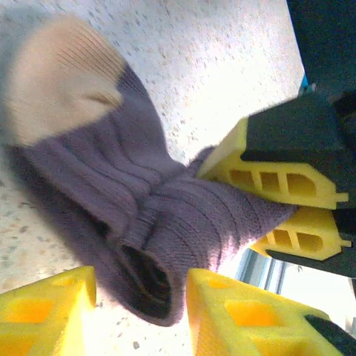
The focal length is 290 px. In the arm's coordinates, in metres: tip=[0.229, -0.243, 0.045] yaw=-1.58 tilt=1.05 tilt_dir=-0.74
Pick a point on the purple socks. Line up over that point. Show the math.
Purple socks: pixel (122, 193)
Going straight down, the gripper lands at: (72, 275)
Gap right in the image ≈ 0.007 m
Gap up in the image ≈ 0.033 m
Image right, in the arm's axes = (cos(yaw), sin(yaw)) = (cos(-1.58), sin(-1.58)) = (-0.009, -1.000)
Image up, in the arm's axes = (-sin(yaw), cos(yaw)) = (1.000, -0.009)
Move = gap right × image right + gap up × image up = 0.007 × (-0.009, -1.000) + 0.033 × (1.000, -0.009) = (0.033, -0.007) m
Goal = tip + move = (0.229, -0.243) + (0.033, -0.007) = (0.262, -0.250) m
Distance to move = √(0.033² + (-0.007)²) = 0.034 m
Lined up before moving (within 0.02 m)? 0.034 ≥ 0.02, so no
